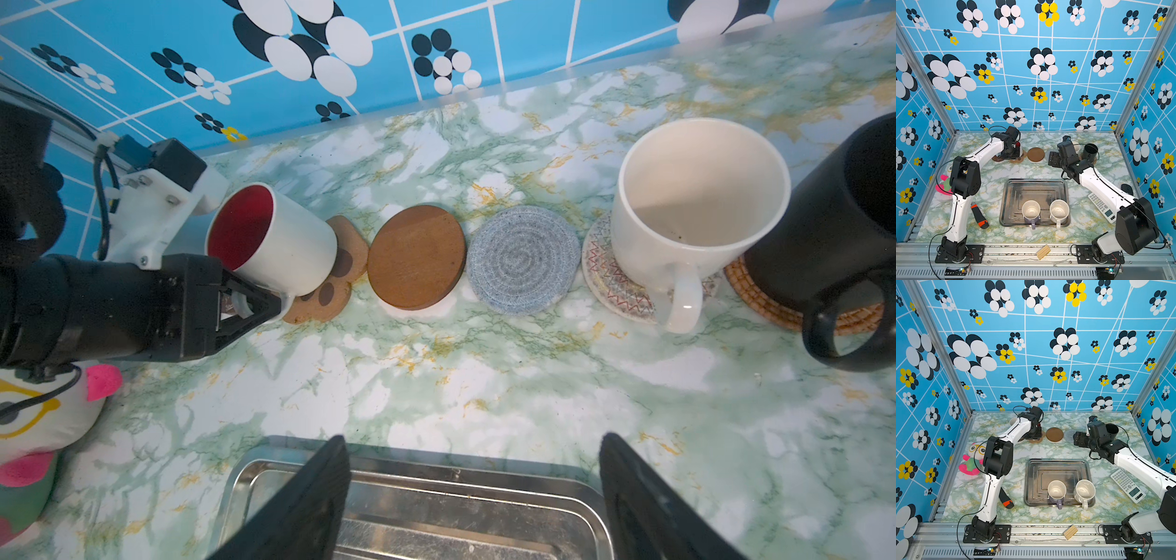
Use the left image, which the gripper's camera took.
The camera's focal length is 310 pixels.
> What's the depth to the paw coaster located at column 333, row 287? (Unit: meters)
0.350 meters
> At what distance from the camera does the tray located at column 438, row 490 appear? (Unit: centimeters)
25.3 centimeters
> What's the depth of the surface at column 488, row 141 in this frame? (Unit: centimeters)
37.2 centimeters
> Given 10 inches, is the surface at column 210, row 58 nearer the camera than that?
no
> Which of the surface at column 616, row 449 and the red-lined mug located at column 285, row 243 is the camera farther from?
the red-lined mug located at column 285, row 243
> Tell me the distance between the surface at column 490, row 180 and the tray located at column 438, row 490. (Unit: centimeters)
28.2 centimeters
